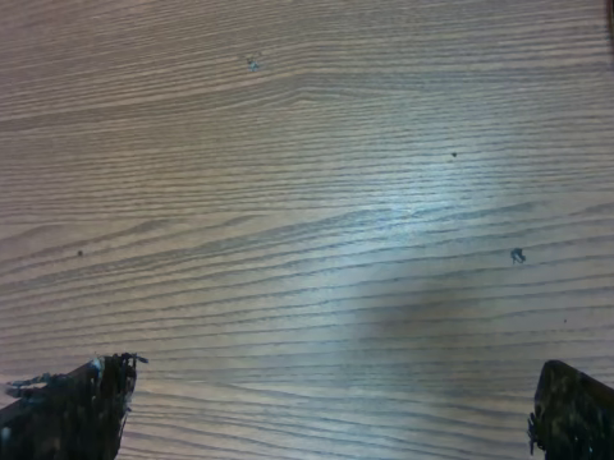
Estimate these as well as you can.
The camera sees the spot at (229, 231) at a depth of 31 cm.
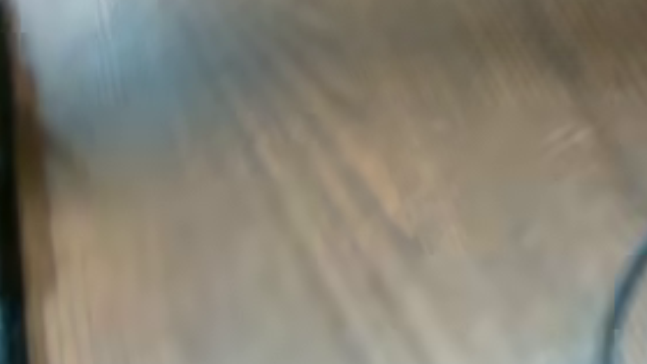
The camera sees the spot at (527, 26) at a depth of 34 cm.
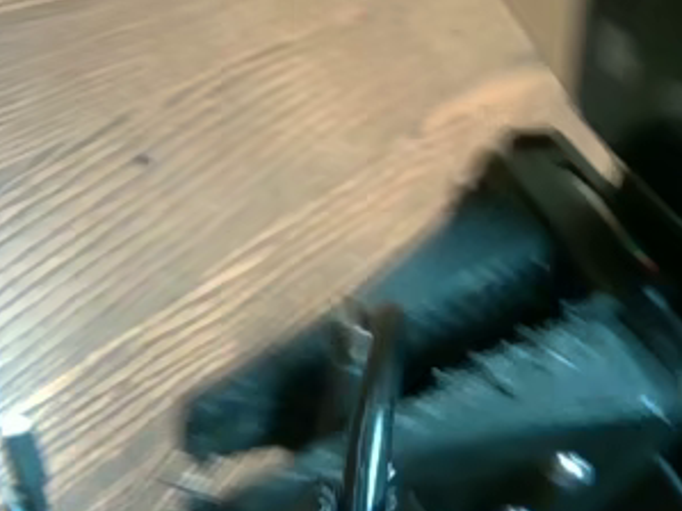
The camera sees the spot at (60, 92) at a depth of 49 cm.
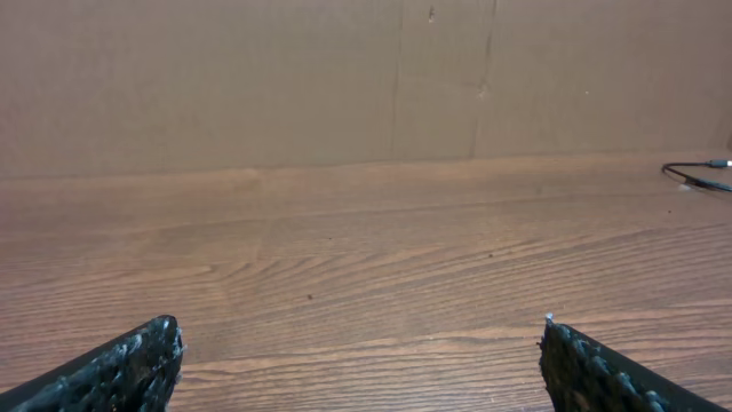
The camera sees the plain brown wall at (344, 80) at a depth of 57 cm.
